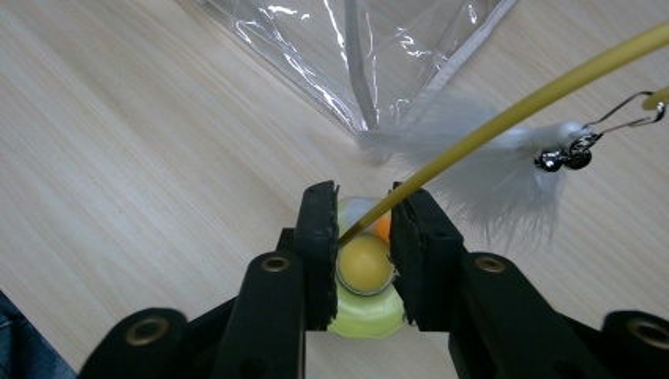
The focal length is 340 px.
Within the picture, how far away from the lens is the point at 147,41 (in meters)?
0.287

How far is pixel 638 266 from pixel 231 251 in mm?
313

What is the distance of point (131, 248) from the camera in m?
0.258

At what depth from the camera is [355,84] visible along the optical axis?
28.2cm

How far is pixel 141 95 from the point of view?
279mm

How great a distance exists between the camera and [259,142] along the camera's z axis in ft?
0.898

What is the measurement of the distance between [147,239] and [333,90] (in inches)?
7.31

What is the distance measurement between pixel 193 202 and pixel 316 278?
0.212 m

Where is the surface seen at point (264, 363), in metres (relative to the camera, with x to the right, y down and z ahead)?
(-0.010, 0.025, 0.049)

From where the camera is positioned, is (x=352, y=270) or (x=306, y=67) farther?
(x=306, y=67)

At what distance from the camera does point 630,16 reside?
0.990 ft

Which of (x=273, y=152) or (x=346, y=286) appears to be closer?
(x=346, y=286)

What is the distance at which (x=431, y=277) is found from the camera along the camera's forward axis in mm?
78

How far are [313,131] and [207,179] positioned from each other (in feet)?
0.299

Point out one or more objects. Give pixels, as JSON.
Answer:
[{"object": "feather", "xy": [480, 177]}]

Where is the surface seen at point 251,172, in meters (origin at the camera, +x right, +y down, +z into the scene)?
(-0.064, -0.013, 0.269)

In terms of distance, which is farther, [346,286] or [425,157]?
[425,157]

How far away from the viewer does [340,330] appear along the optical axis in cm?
20.8
